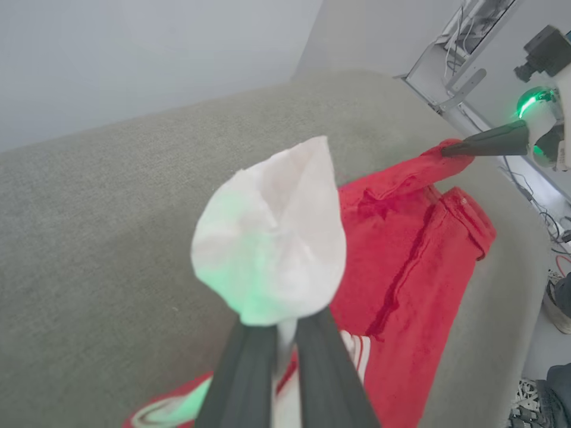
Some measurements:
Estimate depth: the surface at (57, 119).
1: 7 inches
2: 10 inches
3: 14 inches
3
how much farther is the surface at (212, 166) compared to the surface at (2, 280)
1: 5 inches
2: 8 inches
1
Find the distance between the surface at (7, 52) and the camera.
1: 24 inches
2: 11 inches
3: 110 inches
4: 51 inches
2
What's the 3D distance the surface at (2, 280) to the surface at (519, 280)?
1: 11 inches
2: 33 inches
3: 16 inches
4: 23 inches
4
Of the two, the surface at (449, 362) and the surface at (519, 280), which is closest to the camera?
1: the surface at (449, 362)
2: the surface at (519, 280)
1
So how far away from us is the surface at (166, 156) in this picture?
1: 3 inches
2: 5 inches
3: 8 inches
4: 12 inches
4
